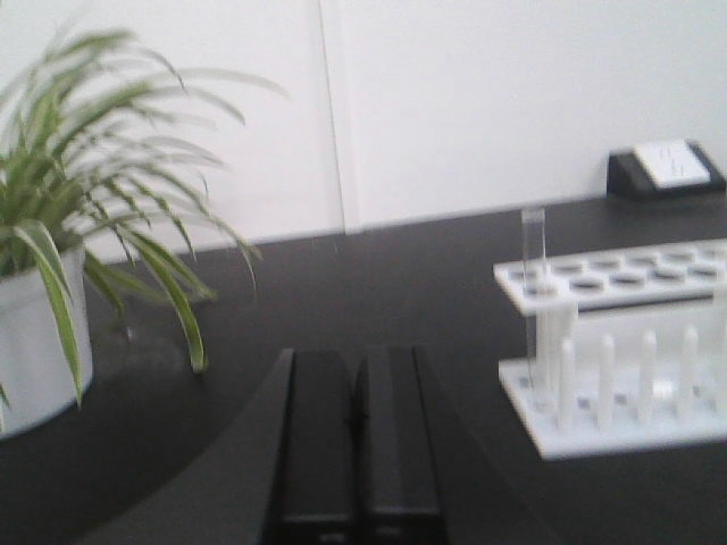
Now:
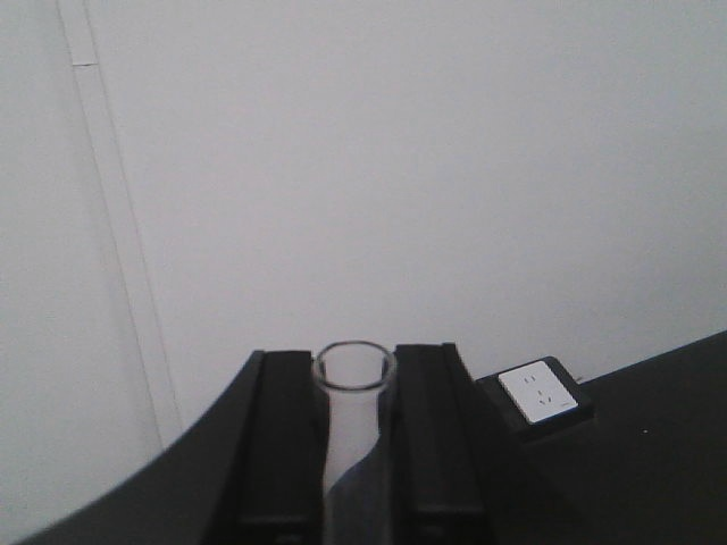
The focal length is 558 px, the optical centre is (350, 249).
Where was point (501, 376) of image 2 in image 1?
[637, 146]
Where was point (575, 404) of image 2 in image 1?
[707, 181]
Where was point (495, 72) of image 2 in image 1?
out of view
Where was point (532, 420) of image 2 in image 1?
[660, 186]
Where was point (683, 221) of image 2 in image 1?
out of view
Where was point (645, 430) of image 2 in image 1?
out of view
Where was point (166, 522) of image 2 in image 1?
on the gripper
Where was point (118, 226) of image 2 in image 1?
out of view
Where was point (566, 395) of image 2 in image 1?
[700, 170]
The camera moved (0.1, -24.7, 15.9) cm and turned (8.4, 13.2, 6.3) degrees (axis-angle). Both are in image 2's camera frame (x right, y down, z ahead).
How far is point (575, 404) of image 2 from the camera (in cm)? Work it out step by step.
Same point in image 1: (707, 181)
Lens distortion: small
Corrected for the turn = (707, 181) rotated by (-8.4, -13.2, -6.3) degrees = (540, 238)
Shift in y = 238 - 404 = -166 px
Pixels from centre = 238 - 249 = -11 px
Depth = (focal length * move down - pixels from centre * move ahead) / shift = (558 * (-24.7) - (-11) * 15.9) / (-166) = (-13782.6 - (-174.9)) / (-166) = -13607.7 / (-166) = 82.0 cm
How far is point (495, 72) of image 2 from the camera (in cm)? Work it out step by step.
Same point in image 1: out of view, so can't triangulate
Depth: about 77.5 cm
